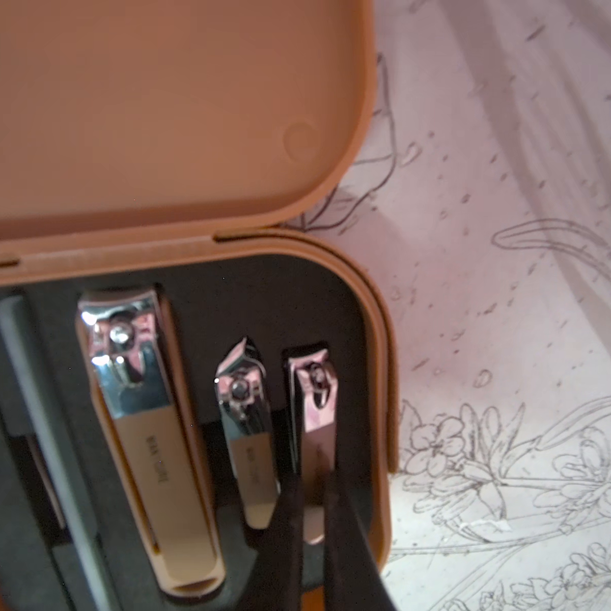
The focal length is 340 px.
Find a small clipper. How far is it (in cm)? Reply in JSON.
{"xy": [241, 387], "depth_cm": 8.5}
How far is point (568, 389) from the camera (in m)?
0.120
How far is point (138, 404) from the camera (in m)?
0.079
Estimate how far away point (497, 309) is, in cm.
10.7
